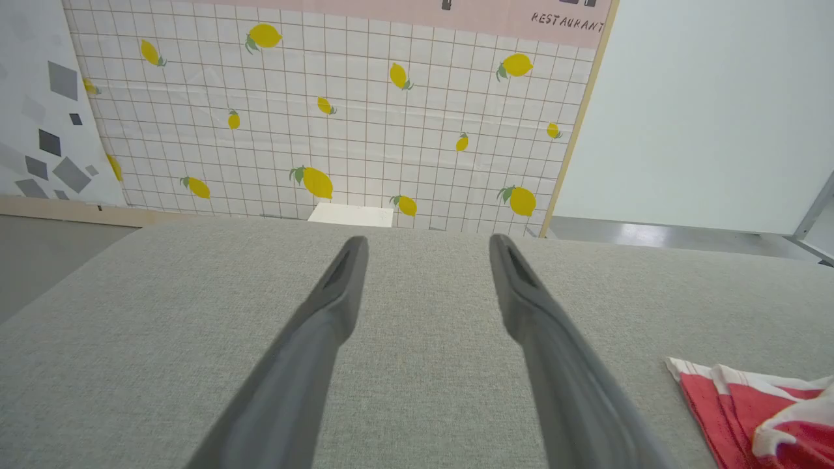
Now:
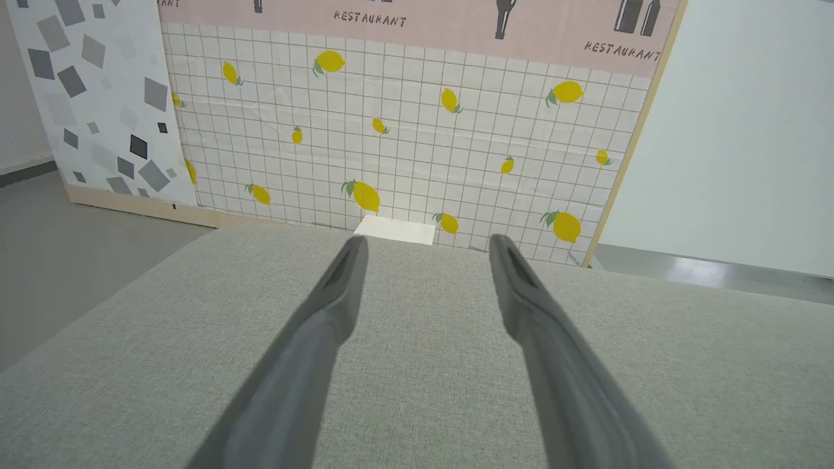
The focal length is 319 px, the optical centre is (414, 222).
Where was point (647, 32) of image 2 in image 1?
[591, 3]
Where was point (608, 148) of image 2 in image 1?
[558, 121]
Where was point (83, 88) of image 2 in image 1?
out of view
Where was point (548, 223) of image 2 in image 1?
[505, 198]
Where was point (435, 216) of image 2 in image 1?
[392, 199]
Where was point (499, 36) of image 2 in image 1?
[446, 7]
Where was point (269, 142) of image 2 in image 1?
[203, 129]
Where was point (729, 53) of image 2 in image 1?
[664, 25]
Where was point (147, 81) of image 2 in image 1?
[52, 65]
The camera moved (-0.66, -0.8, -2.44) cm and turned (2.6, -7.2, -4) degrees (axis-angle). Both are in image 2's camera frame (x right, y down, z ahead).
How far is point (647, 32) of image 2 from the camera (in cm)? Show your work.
In image 1: (591, 3)
Lens distortion: too large to triangulate
Estimated depth ≈ 69.1 cm
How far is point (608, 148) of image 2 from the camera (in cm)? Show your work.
In image 1: (558, 121)
Lens distortion: small
With the camera's turn undone = (558, 121) rotated by (-2.6, 7.2, 4) degrees = (614, 143)
Parallax in x = 614 - 608 = 6 px, too small to triangulate
Estimated depth ≈ 80.5 cm
